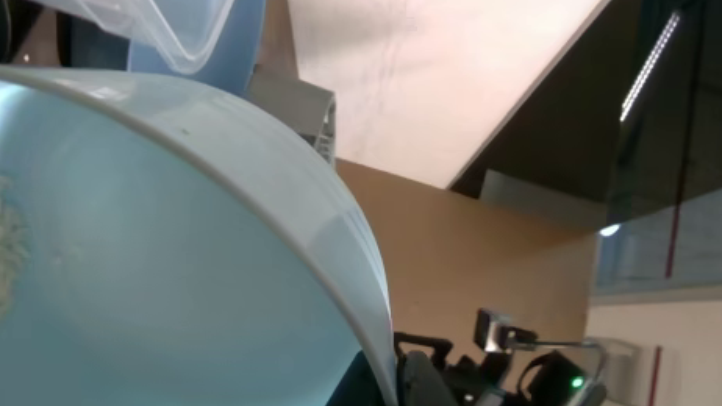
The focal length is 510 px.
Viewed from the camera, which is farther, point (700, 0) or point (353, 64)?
point (700, 0)

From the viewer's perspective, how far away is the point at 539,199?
142.9 cm

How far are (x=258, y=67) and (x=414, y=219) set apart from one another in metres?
0.71

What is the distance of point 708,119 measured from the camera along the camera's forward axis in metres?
2.39

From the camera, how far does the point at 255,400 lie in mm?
147

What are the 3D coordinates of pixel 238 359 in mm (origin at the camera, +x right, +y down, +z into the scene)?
(-36, 46, 150)

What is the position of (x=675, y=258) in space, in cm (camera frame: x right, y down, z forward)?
(170.5, 30.1, 266.0)

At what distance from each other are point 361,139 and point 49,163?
996 millimetres

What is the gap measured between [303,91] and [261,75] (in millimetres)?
56

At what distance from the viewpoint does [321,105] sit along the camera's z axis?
63.0 centimetres

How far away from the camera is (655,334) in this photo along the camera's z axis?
2710mm

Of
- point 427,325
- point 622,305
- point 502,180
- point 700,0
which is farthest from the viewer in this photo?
point 622,305

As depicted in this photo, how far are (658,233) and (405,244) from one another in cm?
219.8

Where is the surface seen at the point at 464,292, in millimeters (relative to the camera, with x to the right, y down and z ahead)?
(253, 218, 1226)

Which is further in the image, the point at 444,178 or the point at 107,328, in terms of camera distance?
the point at 444,178

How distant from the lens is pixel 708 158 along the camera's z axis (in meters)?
2.38

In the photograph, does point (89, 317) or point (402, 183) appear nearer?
point (89, 317)

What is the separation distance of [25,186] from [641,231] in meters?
3.27

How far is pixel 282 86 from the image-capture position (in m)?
0.63

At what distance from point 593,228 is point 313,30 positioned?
108.2 centimetres

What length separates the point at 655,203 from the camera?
8.901 feet

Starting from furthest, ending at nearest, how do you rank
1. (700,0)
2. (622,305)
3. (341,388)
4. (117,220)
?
(622,305), (700,0), (117,220), (341,388)

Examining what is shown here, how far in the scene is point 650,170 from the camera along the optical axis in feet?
8.93
